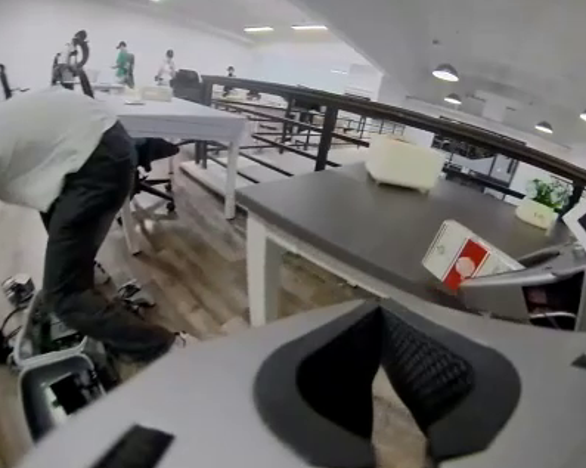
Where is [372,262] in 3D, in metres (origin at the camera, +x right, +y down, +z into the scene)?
(0.101, 0.039, 0.281)

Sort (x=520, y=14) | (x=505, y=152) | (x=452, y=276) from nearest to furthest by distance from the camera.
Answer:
(x=452, y=276) → (x=505, y=152) → (x=520, y=14)

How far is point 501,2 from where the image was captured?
1062 millimetres

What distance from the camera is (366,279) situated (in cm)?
31.4

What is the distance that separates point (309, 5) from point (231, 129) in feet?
6.648

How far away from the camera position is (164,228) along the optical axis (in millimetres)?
1462

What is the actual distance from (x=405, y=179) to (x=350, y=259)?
361 millimetres

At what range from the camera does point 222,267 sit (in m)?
1.265

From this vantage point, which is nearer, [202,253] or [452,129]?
[452,129]

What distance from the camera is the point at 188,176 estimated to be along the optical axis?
7.009ft

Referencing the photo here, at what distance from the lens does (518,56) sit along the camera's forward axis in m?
1.770

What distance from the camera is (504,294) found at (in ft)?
0.362

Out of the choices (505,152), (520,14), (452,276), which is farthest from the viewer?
(520,14)

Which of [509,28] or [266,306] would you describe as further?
[509,28]

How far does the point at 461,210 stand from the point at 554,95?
5.737 metres

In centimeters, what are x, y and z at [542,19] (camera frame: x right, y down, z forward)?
(305.5, -281.6, 84.0)

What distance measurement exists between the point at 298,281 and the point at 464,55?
4.968 m

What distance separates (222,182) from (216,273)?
0.976m

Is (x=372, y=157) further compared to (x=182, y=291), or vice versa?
(x=182, y=291)

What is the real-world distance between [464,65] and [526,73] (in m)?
1.348

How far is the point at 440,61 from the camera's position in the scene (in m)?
3.127

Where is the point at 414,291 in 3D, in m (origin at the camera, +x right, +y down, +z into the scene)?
(0.149, 0.080, 0.259)

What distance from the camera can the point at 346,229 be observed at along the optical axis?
0.344m
